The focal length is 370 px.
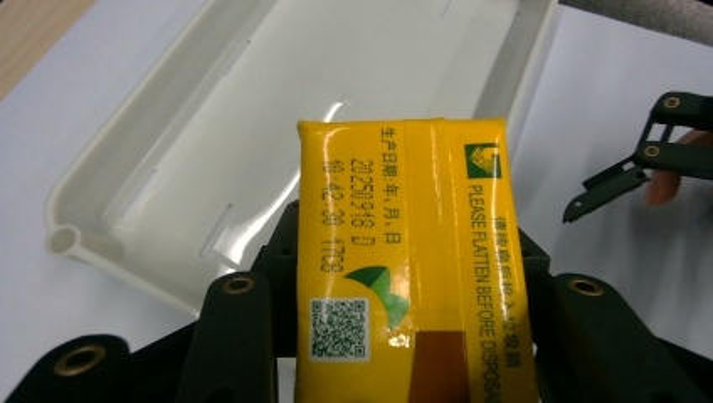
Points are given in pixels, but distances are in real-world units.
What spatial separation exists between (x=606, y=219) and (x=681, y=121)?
3.26 inches

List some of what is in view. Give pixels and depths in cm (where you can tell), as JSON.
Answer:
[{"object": "white tray", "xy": [253, 108], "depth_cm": 25.7}, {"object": "yellow drink carton", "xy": [412, 259]}]

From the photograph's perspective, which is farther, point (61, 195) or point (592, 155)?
point (592, 155)

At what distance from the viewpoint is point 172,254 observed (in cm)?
21.7

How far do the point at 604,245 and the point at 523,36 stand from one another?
0.16 m

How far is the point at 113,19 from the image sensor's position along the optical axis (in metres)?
0.28

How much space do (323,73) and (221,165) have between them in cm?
10.0

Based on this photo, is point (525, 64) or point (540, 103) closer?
point (525, 64)

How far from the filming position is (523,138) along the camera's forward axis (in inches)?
9.79

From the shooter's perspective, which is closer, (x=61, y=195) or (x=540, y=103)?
(x=61, y=195)

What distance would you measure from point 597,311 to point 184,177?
0.23 meters

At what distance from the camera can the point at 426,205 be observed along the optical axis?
0.07 meters

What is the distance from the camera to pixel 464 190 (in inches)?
2.67

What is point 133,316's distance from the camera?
20.0 cm

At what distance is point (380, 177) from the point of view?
0.224 ft

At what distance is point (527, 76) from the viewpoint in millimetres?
225

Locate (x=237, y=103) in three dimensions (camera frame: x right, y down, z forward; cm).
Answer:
(-8.3, -6.9, 25.8)

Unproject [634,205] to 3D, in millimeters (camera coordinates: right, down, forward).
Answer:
(181, 3, 233)
